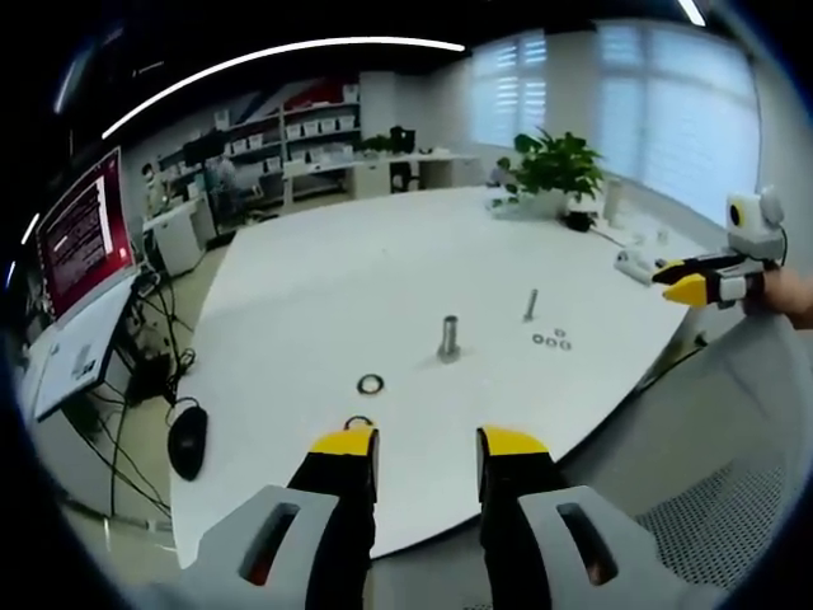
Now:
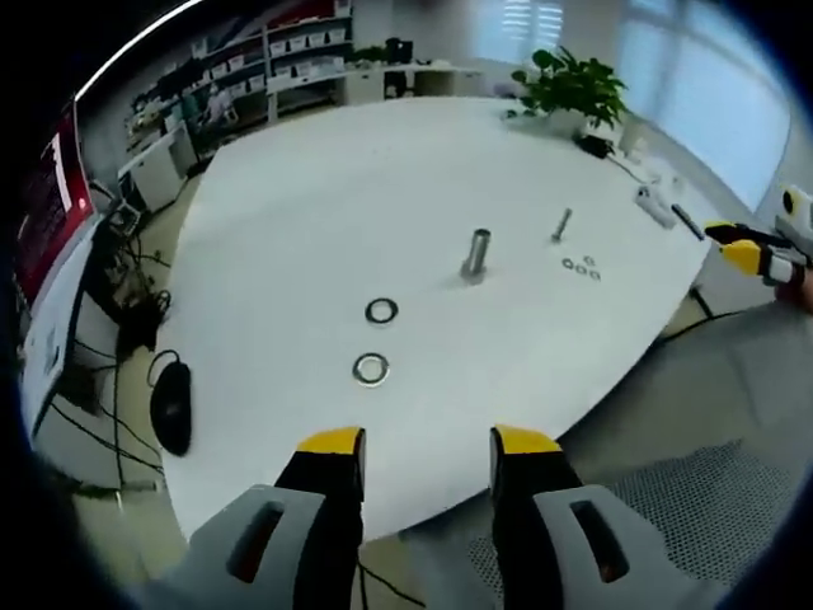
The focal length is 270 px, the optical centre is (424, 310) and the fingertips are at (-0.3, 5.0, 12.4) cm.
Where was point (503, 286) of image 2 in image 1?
[477, 363]
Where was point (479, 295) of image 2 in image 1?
[455, 371]
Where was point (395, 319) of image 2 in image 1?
[381, 391]
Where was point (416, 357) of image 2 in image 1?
[400, 424]
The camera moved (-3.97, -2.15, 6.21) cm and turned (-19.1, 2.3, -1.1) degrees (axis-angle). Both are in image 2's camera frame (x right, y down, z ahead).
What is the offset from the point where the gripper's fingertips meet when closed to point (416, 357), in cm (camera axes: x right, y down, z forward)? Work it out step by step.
In image 1: (400, 424)
Lens distortion: too large to triangulate
Depth by eye ≈ 26.3 cm
Right of the camera = (x − centre x) × depth / focal length = (416 − 424) × 26.3 / 270 = -0.8 cm
Down from the camera = (y − centre y) × depth / focal length = (357 − 310) × 26.3 / 270 = 4.6 cm
Offset = (right, down, depth) − fingertips = (-0.8, 4.6, 26.3) − (-0.3, 5.0, 12.4) = (-0.5, -0.4, 13.9) cm
Between the fingers? no
